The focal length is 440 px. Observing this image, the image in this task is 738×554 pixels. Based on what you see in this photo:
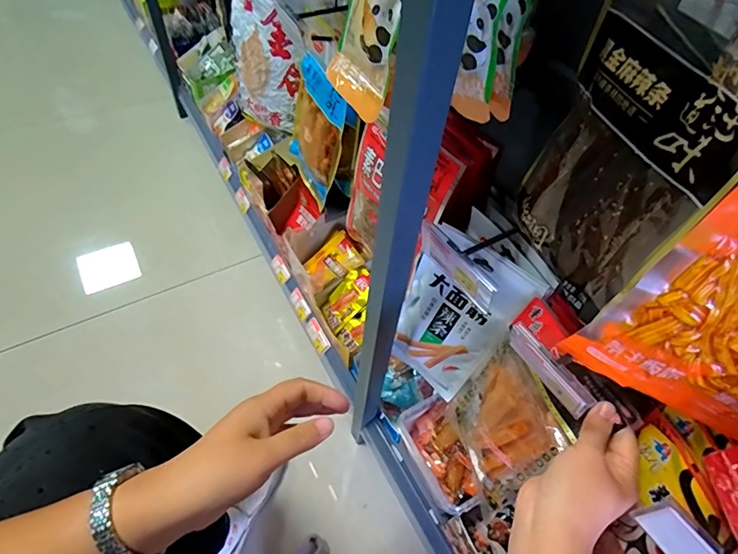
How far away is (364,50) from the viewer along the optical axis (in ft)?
1.056

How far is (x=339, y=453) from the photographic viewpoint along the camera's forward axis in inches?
33.09

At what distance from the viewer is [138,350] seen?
1.125 meters

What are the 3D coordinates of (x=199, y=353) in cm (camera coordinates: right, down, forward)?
(-45.8, 20.6, 120.2)

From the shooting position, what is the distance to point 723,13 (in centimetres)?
23.3

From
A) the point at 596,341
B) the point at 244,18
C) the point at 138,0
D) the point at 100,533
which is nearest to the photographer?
the point at 100,533

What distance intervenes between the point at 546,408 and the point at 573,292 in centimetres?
13.6

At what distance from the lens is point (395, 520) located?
31.24 inches

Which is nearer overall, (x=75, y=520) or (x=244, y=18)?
(x=75, y=520)

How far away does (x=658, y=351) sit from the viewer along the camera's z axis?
302 millimetres

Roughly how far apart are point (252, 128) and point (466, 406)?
885mm

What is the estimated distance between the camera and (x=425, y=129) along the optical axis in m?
0.308

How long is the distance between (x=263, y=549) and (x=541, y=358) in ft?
2.178

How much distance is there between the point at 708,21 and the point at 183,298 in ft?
3.625

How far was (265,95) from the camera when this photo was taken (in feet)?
2.645

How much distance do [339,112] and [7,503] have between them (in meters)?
0.525

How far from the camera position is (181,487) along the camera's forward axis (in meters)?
0.290

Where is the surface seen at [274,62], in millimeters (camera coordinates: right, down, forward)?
(-160, -361, 748)

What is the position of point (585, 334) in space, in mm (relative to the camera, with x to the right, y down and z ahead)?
(162, 43, 333)

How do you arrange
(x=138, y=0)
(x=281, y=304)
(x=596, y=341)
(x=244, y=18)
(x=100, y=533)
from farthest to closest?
(x=138, y=0) > (x=281, y=304) > (x=244, y=18) > (x=596, y=341) > (x=100, y=533)

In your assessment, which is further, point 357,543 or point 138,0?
point 138,0

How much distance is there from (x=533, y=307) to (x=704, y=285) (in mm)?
195

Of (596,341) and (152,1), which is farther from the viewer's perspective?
(152,1)
